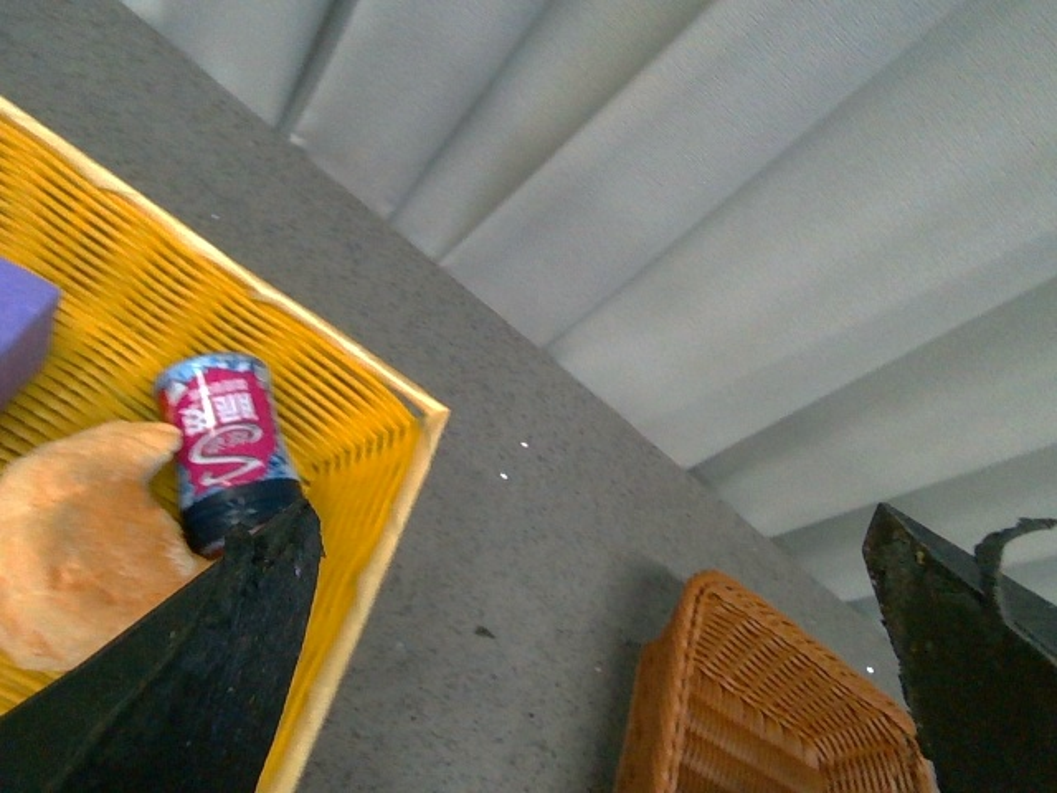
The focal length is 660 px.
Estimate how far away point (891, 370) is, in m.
0.458
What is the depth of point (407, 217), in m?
0.454
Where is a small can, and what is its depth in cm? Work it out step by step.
Position in the image: (225, 443)
Endpoints: (208, 354), (244, 522)
Size in pixels = √((244 − 208)² + (522 − 354)²) = 172 px
Physical size ≈ 7.3 cm
Depth = focal length × physical size / size in pixels = 660 × 7.3 / 172 = 28.0 cm
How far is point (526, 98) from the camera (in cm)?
37.4
